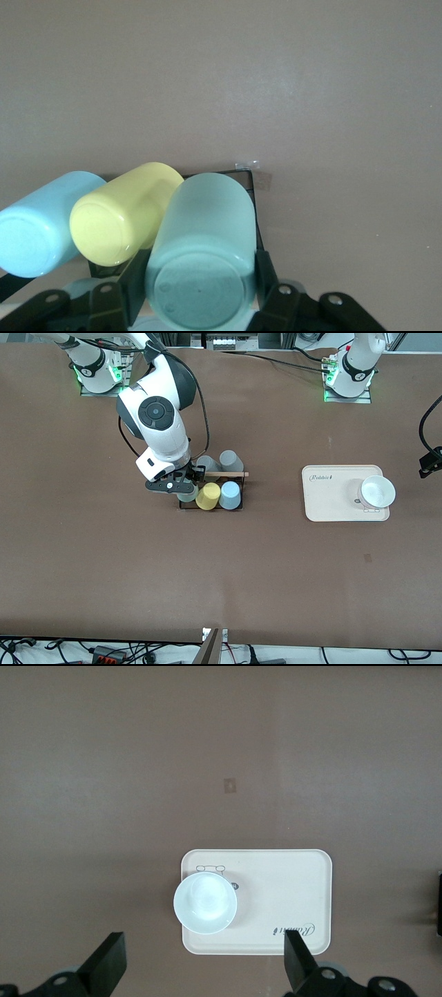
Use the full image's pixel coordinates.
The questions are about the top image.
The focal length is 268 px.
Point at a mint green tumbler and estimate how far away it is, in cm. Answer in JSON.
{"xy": [201, 255], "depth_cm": 12.5}
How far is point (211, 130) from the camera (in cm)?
34.0
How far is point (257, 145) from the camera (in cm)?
34.1
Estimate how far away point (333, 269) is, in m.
0.360
